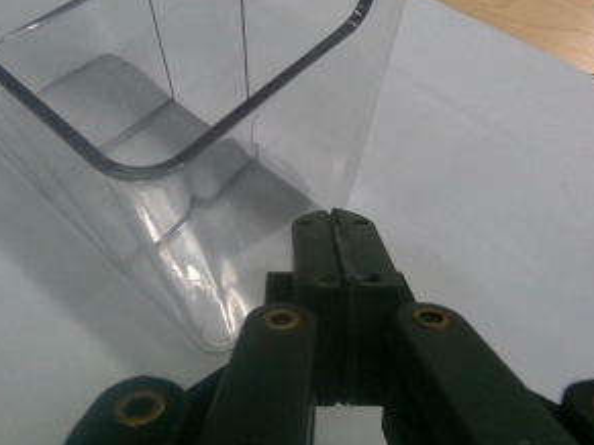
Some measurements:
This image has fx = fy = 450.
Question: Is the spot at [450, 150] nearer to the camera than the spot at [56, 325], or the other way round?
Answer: The spot at [56, 325].

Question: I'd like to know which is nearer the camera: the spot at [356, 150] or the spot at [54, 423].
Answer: The spot at [54, 423].

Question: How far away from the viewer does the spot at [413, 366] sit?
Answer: Around 0.064 m.

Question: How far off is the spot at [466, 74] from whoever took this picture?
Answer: Around 0.188 m.

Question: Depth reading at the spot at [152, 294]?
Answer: Around 0.133 m.

